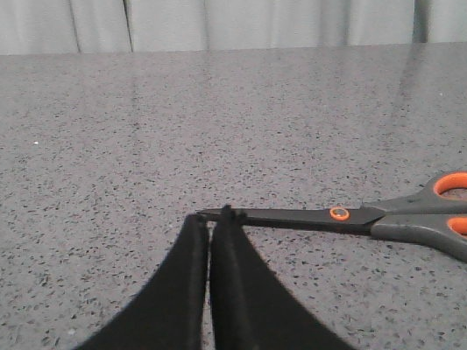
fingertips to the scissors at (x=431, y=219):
177 millimetres
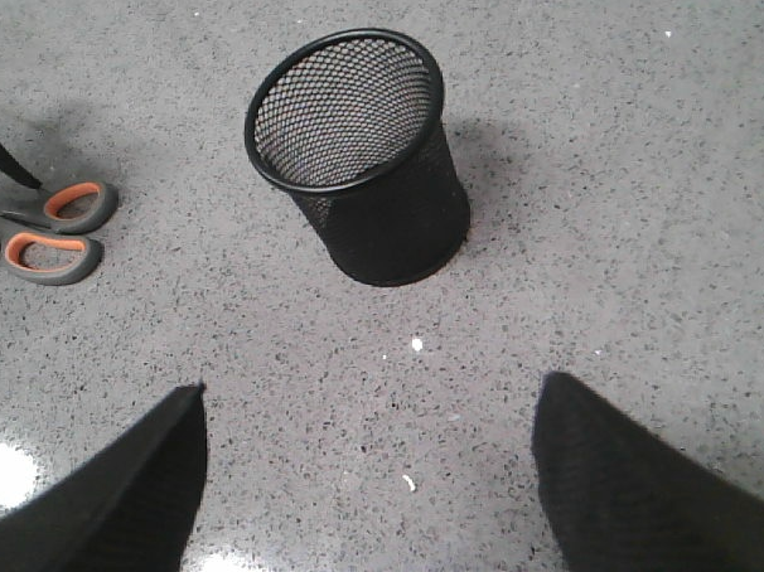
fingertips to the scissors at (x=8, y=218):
404 millimetres
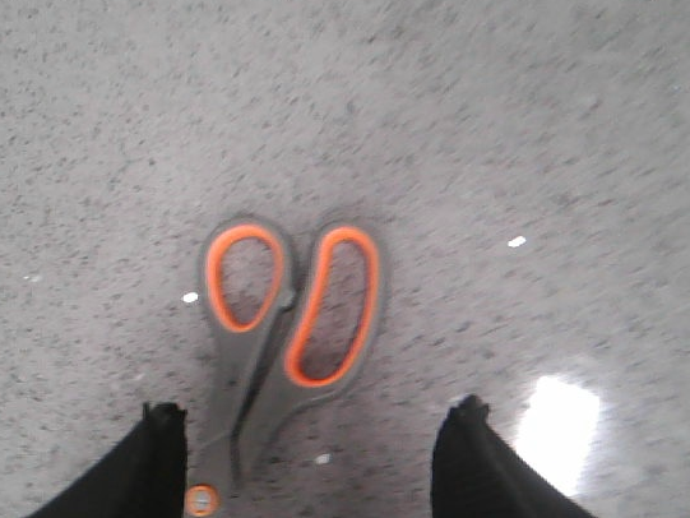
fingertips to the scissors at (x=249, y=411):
129 millimetres
